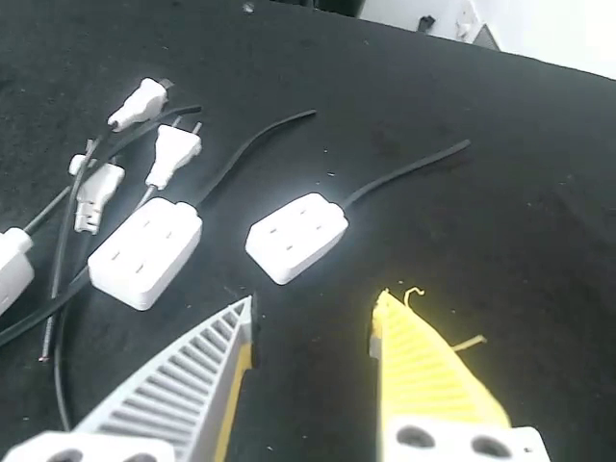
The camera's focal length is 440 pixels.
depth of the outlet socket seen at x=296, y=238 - 21.6 cm
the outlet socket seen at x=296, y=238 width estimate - 3.2 cm
